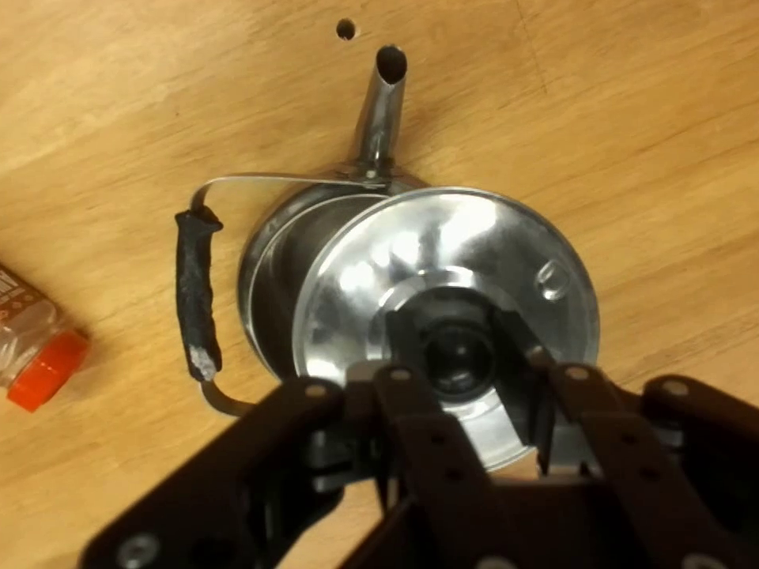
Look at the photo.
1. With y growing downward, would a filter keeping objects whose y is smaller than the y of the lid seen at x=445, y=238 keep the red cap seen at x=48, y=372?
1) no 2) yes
1
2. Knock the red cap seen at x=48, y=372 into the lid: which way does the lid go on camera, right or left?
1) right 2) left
1
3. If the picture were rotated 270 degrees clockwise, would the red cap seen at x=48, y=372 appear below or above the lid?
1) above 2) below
2
